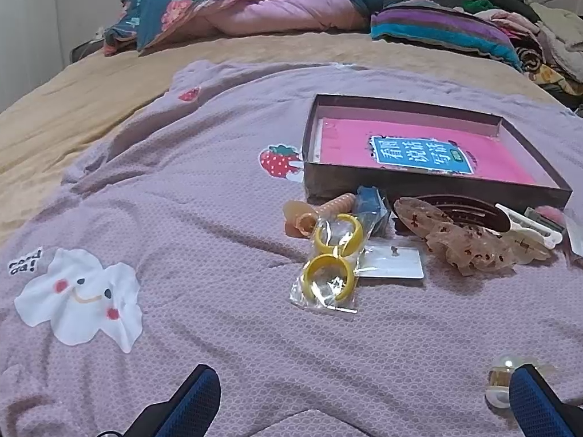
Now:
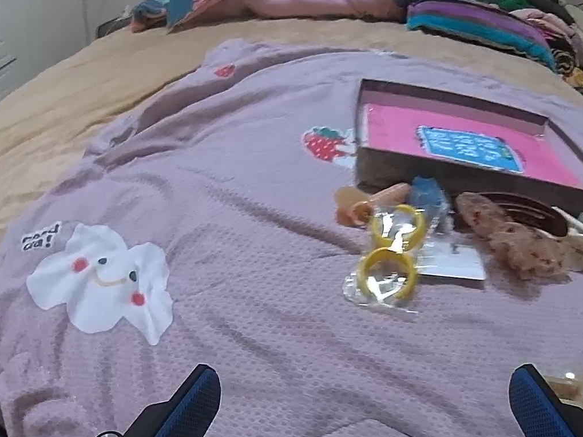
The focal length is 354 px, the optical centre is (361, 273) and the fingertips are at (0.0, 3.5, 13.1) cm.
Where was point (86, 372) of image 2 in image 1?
[69, 379]
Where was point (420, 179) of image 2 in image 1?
[363, 189]
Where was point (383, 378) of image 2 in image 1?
[323, 371]
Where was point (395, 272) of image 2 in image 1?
[337, 276]
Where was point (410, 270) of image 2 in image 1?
[349, 274]
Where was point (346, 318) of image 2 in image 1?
[291, 320]
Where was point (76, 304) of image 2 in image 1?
[59, 320]
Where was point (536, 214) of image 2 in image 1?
[478, 212]
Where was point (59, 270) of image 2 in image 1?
[43, 291]
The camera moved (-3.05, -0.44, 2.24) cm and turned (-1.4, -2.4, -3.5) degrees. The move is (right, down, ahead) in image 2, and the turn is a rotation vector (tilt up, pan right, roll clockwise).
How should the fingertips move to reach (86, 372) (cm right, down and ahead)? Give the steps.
Same point in image 1: (69, 379)
Lens distortion: too large to triangulate
Depth by eye ~ 16.6 cm
Right of the camera ~ -17.4 cm
Down from the camera ~ 6.3 cm
From the fingertips = (right, down, depth) - fingertips = (-17.4, 6.3, 16.6) - (0.0, 3.5, 13.1) = (-17.4, 2.8, 3.5) cm
Between the fingers? no
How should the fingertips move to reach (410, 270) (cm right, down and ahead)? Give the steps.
Same point in image 1: (349, 274)
Lens distortion: small
With the camera's turn undone = (349, 274) rotated by (1.4, 2.4, 3.5) degrees = (364, 265)
Disparity in x = 364 - 410 = -46 px
Pixels from centre = 364 - 361 = 3 px
Depth = (focal length * move right - pixels from centre * move ahead) / disparity = (354 * (-3.05) - 3 * 2.24) / (-46) = (-1079.7 - 6.72) / (-46) = -1086.42 / (-46) = 23.6 cm
Right of the camera = (x - centre x) * depth / focal length = (410 - 361) * 23.6 / 354 = 3.3 cm
Down from the camera = (y - centre y) * depth / focal length = (270 - 273) * 23.6 / 354 = -0.2 cm
From the fingertips = (right, down, depth) - fingertips = (3.3, -0.2, 23.6) - (0.0, 3.5, 13.1) = (3.3, -3.7, 10.5) cm
Between the fingers? no
